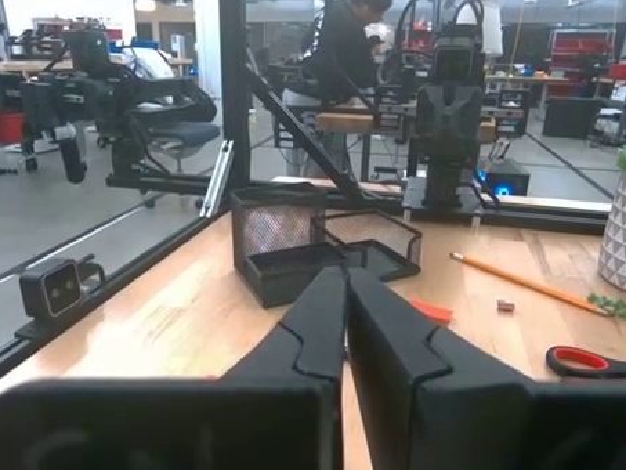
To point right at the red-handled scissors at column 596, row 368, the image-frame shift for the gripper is down.
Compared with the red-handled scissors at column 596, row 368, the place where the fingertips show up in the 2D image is higher.
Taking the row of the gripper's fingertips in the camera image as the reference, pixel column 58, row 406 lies below it.
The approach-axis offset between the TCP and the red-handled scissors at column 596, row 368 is 9 in.
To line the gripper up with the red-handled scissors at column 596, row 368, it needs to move 10 in to the right.
